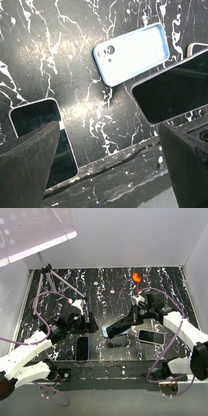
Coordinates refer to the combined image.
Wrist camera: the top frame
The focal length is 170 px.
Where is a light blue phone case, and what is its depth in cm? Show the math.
Position in the image: (131, 53)
Edge pixels: (125, 34), (140, 73)
Size in the image = sqrt((140 - 125)^2 + (73 - 34)^2) = 42 px
True size ≈ 7.9 cm
Distance from the camera = focal length * true size / size in the image = 170 * 7.9 / 42 = 32.0 cm
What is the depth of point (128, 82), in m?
0.328
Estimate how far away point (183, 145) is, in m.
0.101
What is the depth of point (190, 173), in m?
0.091
